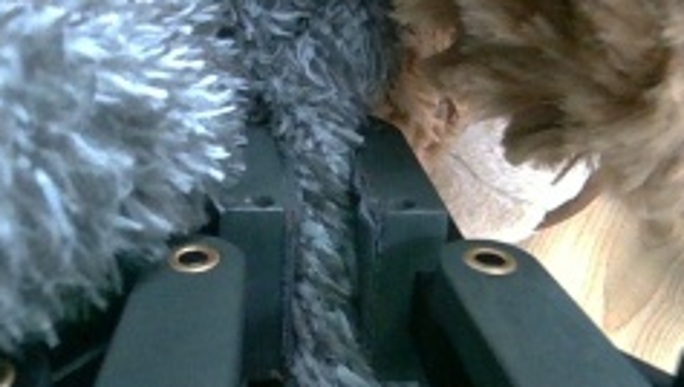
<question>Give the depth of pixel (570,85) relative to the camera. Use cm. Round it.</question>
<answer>9cm</answer>
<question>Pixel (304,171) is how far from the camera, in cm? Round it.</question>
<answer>10cm</answer>
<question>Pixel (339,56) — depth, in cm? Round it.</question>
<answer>11cm</answer>
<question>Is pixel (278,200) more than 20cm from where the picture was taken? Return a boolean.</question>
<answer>false</answer>
